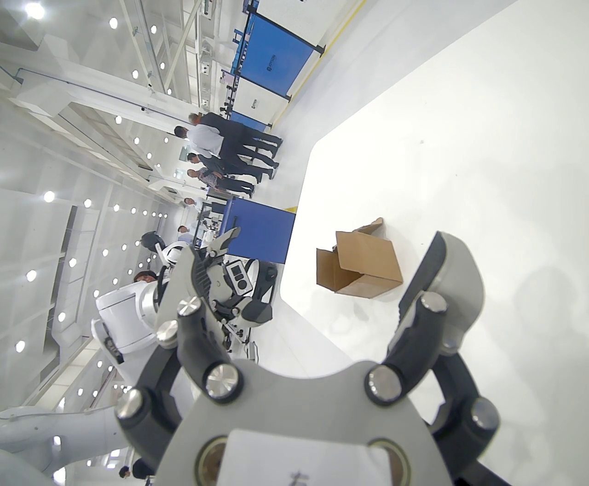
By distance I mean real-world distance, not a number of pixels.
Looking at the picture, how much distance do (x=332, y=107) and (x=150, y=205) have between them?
5699mm

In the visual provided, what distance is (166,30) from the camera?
4403 millimetres

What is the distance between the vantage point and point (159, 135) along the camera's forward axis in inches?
217.04

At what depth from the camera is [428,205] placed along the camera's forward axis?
35.1 centimetres

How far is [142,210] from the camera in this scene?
19.251 ft

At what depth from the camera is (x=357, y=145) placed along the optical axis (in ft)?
1.917

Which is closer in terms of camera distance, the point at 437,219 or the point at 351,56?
the point at 437,219

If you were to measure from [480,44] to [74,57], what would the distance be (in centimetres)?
520.8

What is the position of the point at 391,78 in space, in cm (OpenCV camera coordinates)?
(66.7, -115.2, 163.5)

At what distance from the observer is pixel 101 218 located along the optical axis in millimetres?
4914

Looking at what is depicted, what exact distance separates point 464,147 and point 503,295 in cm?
21.1

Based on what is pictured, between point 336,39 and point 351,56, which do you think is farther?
point 336,39

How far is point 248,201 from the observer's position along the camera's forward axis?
1590 mm

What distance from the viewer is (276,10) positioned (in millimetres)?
2921

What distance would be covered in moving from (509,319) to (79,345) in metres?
7.350

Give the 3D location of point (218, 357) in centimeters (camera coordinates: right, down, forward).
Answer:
(-2.5, 3.7, 6.5)

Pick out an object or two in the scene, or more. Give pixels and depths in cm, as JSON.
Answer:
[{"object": "carton", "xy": [368, 265], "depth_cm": 34.0}]

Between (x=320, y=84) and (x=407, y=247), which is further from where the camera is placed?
(x=320, y=84)
